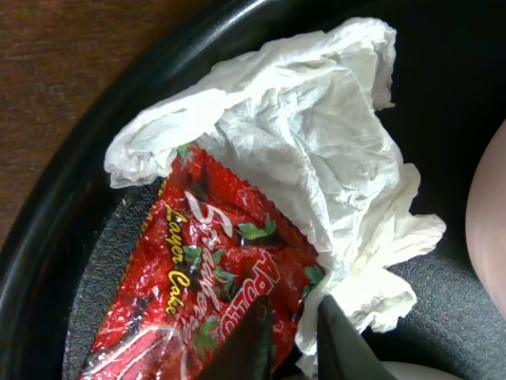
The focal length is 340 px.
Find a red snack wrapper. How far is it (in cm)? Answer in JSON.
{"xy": [222, 252], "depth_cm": 9.0}
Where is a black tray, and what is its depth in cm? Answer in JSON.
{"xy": [482, 49], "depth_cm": 10.8}
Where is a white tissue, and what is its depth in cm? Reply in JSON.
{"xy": [276, 112], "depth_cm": 9.3}
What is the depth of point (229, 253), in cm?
9.0
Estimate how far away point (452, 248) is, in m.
0.130
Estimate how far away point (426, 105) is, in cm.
11.1
